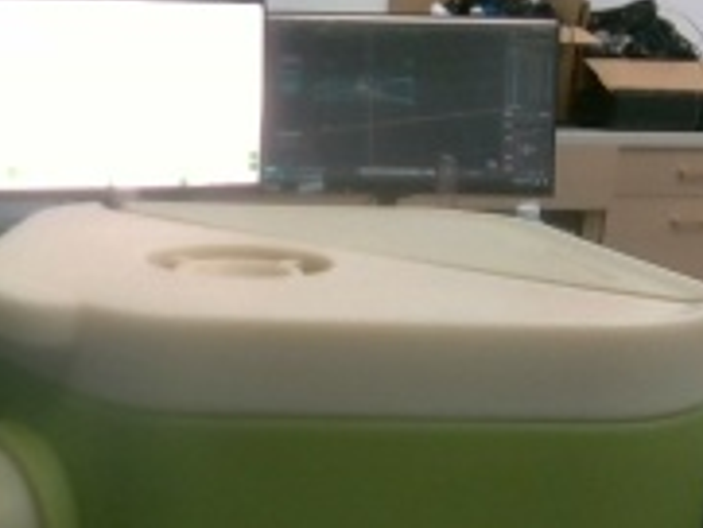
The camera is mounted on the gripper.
Report the depth value at the green box near [347, 510]. Measure in cm.
=> 6
So is the surface at [487, 172] further from the camera than 300 cm, would you say? Yes or no?
=> No
In terms of depth, which comes first from the camera: the surface at [627, 9] or the surface at [79, 110]?
=> surface at [79, 110]
The surface at [297, 188] is how far from the camera? Measure in cm.
=> 154
Tell me the distance from the viewpoint to the surface at [452, 168]. Measure in cm.
=> 158
Kindly provide the distance between the green box near [347, 510] and the surface at [405, 126]. Measure in cm.
=> 152
